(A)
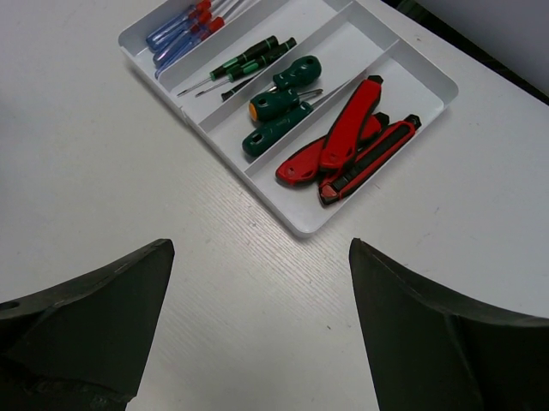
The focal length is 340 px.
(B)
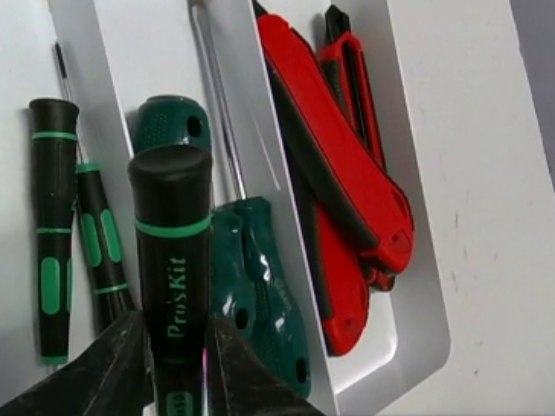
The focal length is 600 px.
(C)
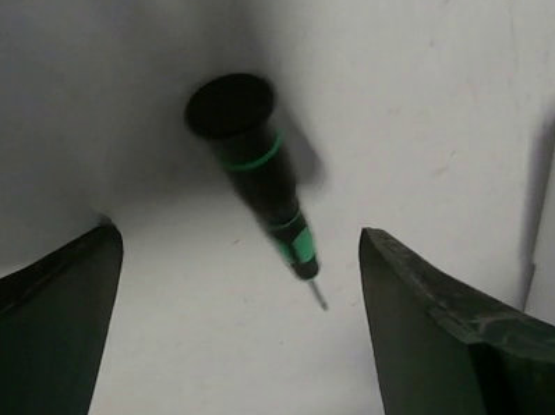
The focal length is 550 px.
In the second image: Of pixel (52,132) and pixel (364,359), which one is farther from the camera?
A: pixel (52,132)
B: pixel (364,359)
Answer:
B
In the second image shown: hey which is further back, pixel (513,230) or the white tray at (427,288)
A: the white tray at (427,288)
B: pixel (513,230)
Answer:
B
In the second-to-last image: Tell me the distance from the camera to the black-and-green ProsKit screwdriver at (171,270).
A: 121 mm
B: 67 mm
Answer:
A
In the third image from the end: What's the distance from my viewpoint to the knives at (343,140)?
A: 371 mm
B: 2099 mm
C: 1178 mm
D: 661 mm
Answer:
A
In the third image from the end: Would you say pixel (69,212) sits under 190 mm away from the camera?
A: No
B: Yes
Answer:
A
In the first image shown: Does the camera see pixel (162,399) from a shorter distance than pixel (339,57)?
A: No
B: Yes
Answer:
B
